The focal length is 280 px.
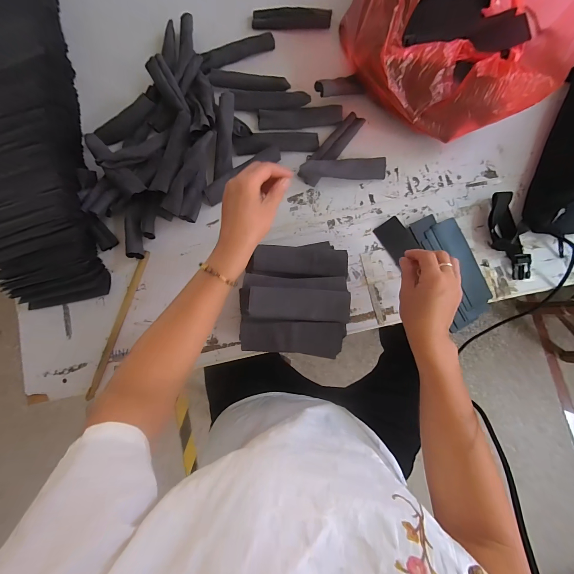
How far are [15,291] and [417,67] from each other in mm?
746

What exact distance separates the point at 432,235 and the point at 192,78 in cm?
50.7

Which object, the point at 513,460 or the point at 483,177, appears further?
the point at 513,460

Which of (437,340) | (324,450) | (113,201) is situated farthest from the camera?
(113,201)

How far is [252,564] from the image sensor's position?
0.174m

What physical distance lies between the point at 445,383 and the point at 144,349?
1.196 ft

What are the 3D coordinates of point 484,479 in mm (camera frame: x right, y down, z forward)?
(214, 208, 298)

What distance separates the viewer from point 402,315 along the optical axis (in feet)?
1.258

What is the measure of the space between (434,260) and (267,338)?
25.6cm

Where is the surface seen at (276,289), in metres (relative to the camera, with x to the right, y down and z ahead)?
(-0.015, 0.004, 0.412)

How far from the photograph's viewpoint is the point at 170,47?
1.706ft

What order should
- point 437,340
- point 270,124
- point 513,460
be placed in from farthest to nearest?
point 513,460 → point 270,124 → point 437,340

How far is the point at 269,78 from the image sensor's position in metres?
0.513

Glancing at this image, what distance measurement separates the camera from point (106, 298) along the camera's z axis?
496 millimetres

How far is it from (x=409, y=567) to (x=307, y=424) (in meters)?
0.162

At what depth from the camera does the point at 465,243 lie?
469 millimetres

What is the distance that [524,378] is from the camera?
45.52 inches

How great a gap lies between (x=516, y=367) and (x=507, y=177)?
3.393 ft

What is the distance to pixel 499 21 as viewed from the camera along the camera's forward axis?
470 mm

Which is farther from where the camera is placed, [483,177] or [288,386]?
[288,386]

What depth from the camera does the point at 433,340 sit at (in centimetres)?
35.1

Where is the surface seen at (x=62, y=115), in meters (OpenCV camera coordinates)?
(-0.382, -0.293, 0.471)

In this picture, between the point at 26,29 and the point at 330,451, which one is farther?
the point at 26,29
